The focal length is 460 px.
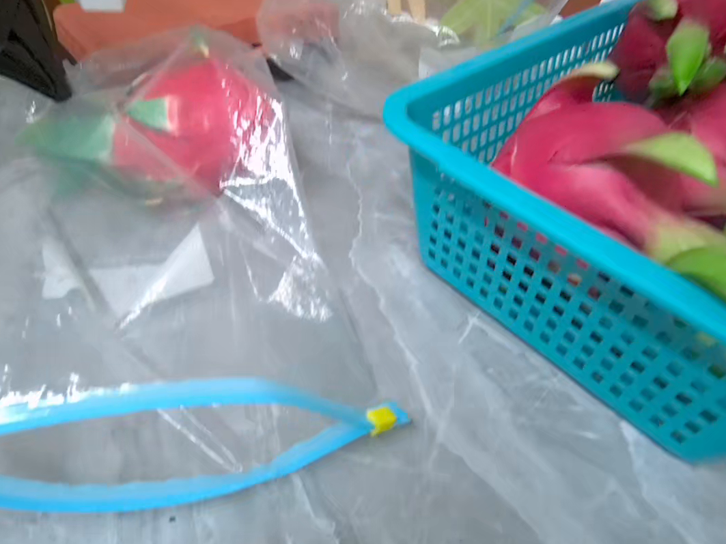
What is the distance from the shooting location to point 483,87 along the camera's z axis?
32.5 centimetres

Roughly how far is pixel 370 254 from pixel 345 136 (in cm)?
15.9

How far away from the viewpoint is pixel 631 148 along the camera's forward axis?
0.795 ft

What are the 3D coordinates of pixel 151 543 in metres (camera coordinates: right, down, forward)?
(-0.099, 0.118, 0.193)

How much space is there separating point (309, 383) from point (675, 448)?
19.2 centimetres

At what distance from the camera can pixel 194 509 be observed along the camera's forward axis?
20.6 centimetres

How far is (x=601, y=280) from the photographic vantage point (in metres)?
0.23

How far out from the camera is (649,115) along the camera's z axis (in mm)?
269

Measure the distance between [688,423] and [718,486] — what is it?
4.2 centimetres

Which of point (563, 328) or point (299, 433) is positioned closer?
point (299, 433)

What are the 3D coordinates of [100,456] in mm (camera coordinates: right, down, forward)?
(-138, 90, 216)

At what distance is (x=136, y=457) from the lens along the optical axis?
0.22 meters

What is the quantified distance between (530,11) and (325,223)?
236 millimetres

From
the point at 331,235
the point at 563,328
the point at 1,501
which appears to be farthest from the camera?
the point at 331,235

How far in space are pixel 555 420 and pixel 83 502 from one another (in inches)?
9.95

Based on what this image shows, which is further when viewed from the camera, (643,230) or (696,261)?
(643,230)

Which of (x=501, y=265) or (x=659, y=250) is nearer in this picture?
(x=659, y=250)

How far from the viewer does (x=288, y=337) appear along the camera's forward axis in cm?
28.5

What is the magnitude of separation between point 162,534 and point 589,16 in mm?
443

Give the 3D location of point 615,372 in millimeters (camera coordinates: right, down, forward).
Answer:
(128, 50, 256)

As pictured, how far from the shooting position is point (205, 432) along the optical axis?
23.4 cm

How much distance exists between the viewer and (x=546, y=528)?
227 mm

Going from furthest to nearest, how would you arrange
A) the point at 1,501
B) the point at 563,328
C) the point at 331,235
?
the point at 331,235, the point at 563,328, the point at 1,501
